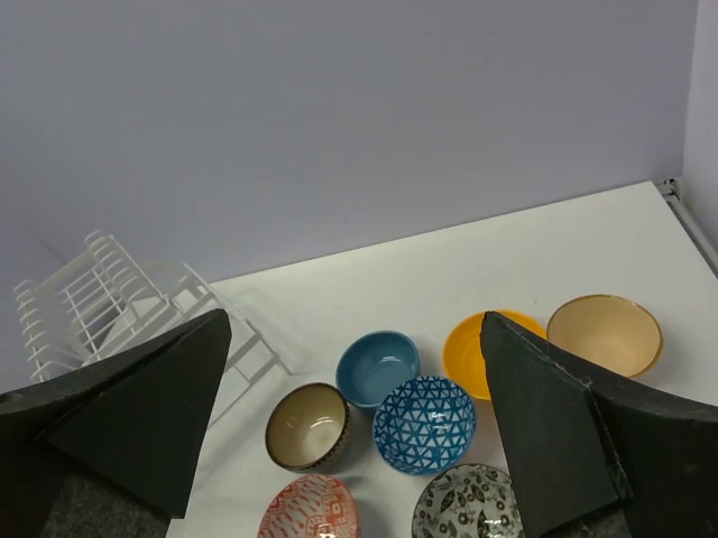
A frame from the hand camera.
If you covered the left half of this photo with your hand, would most of the grey patterned bowl @ (469, 501) still be visible?
yes

Sharing only one half of the picture, left or right, which half would mostly show the grey patterned bowl @ (469, 501)?
right

